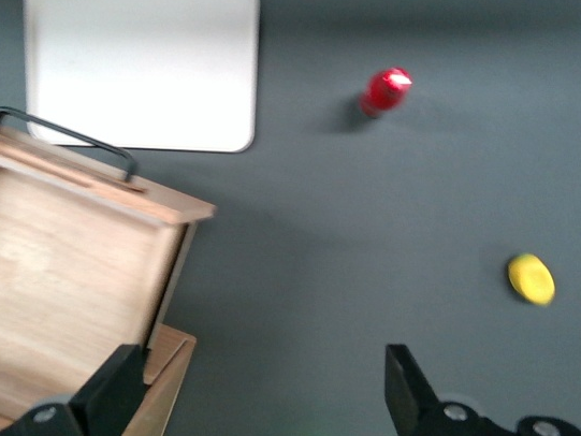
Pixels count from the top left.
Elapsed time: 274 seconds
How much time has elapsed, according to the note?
274 seconds
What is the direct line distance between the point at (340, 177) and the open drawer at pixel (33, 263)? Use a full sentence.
The direct distance between the point at (340, 177) and the open drawer at pixel (33, 263) works out to 457 mm.
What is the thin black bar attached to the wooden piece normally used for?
It is a handle, normally used for pulling something open or shut.
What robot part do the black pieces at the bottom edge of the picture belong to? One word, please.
Gripper
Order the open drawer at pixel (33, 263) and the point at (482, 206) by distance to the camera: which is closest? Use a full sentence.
Comparing the open drawer at pixel (33, 263) and the point at (482, 206), the smaller distance from the camera belongs to the open drawer at pixel (33, 263).
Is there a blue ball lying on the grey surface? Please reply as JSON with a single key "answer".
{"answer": "no"}
